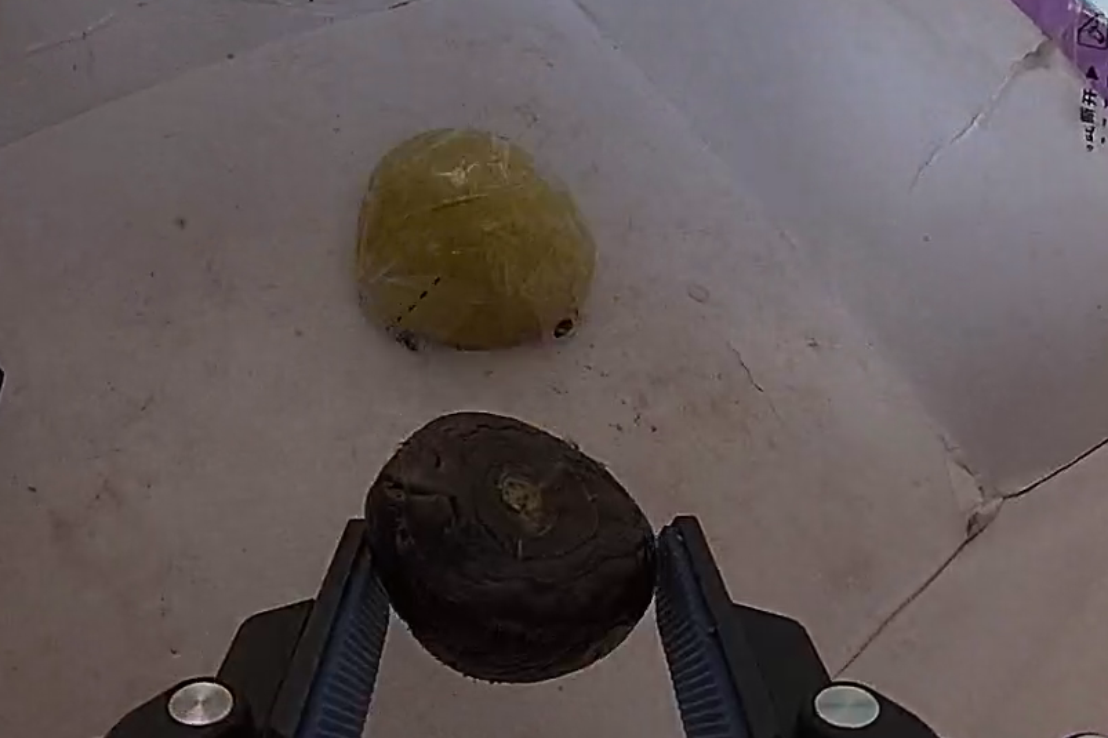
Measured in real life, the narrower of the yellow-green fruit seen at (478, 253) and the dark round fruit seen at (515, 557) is the dark round fruit.
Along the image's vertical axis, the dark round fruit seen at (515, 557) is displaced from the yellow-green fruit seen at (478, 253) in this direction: down.
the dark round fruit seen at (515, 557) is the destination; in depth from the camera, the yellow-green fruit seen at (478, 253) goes closer
